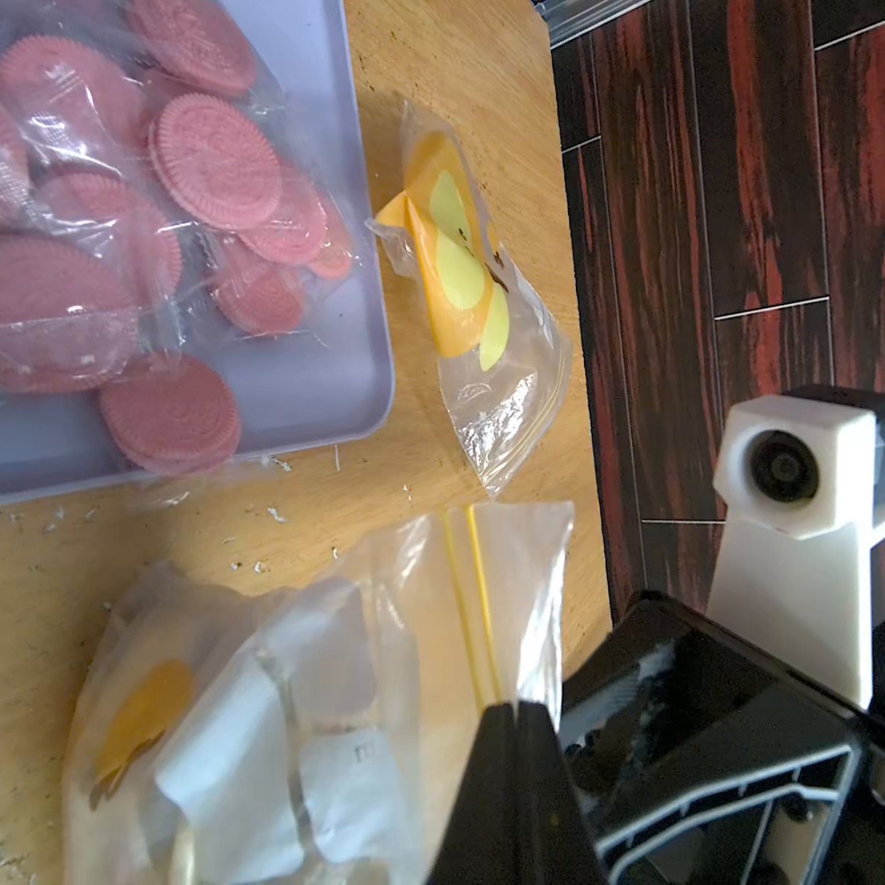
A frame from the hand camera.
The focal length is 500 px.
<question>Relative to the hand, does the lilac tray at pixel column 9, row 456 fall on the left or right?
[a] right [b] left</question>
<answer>b</answer>
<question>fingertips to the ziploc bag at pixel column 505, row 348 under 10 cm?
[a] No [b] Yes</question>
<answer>a</answer>
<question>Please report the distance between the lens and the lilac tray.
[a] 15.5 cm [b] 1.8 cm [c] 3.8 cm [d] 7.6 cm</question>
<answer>a</answer>
